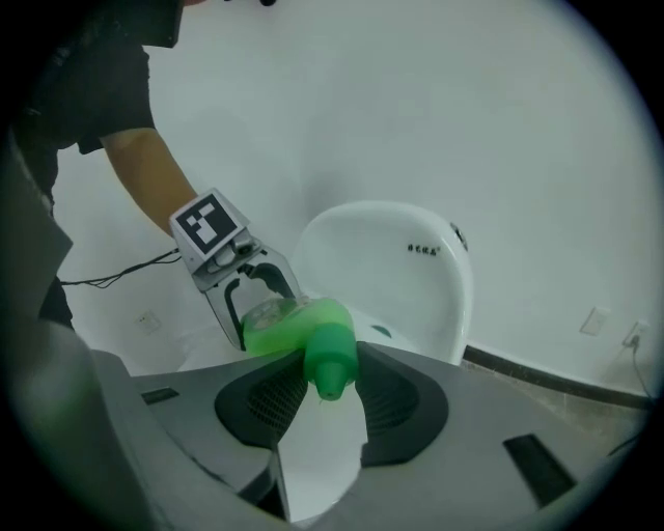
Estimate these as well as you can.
viewer distance to the surface at 242,176 (centimetres): 71.9
the surface at 270,165 minus the surface at 243,156 depth (centimetres): 10.9
spatial distance the surface at 270,165 to the surface at 242,176 (centimetres): 18.3
the surface at 259,206 z-depth (centimetres): 82.3
viewer distance to the surface at 230,191 (centimetres): 69.7
measured distance the surface at 243,156 to the surface at 232,178 (centimetres): 14.7
